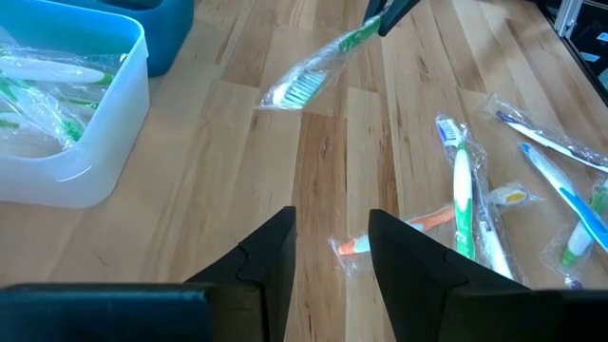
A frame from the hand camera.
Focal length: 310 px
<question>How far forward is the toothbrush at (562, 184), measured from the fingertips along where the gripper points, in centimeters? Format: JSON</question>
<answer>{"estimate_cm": 17.6}</answer>
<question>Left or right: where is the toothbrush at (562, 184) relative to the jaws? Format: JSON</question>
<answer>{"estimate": "right"}</answer>
